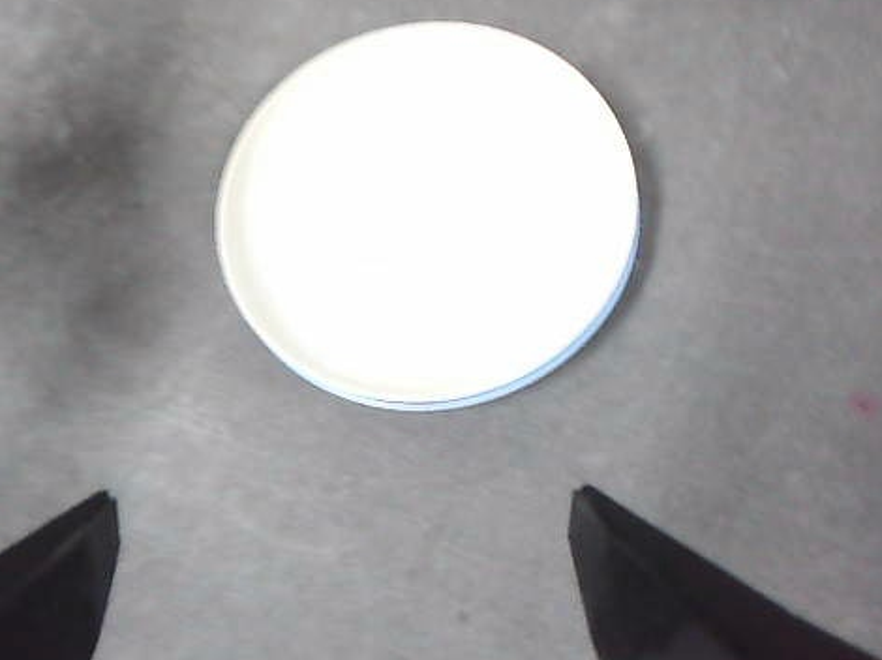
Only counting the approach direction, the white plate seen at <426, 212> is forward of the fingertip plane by 321 mm.
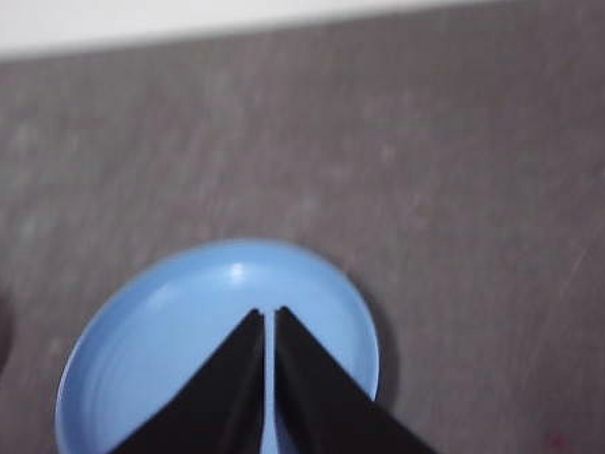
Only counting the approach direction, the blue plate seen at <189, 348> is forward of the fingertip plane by 238 mm.
